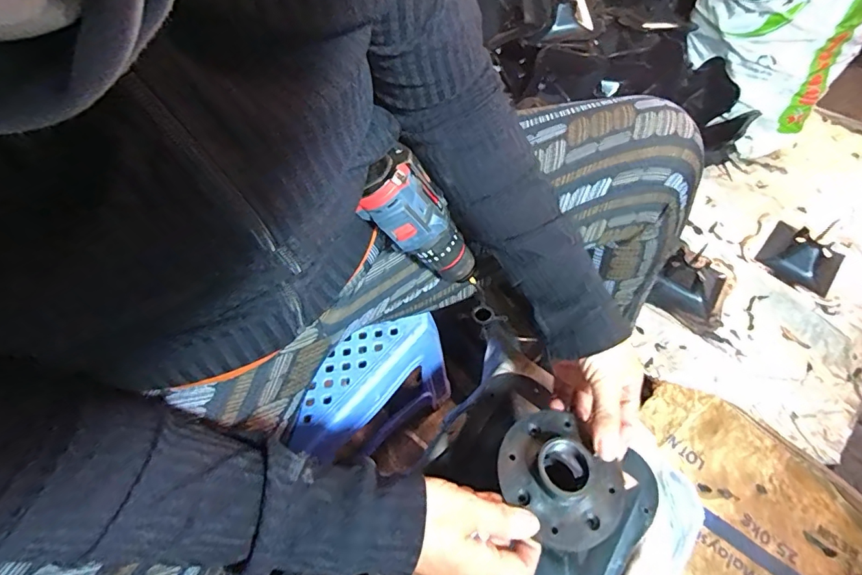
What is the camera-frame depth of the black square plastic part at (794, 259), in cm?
91.9
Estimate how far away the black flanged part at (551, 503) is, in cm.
34.9
